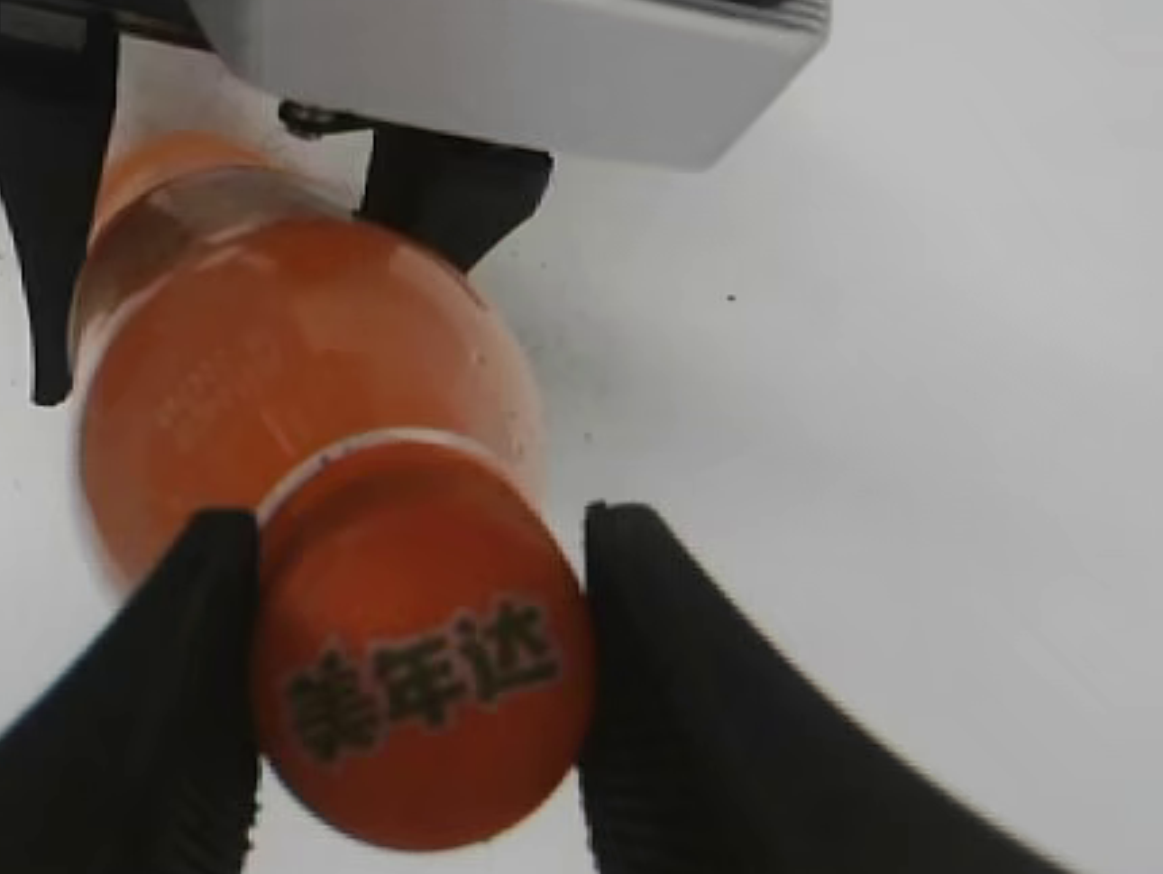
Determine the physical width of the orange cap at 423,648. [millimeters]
around 26 millimetres
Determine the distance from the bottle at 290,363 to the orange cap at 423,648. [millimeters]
around 43 millimetres
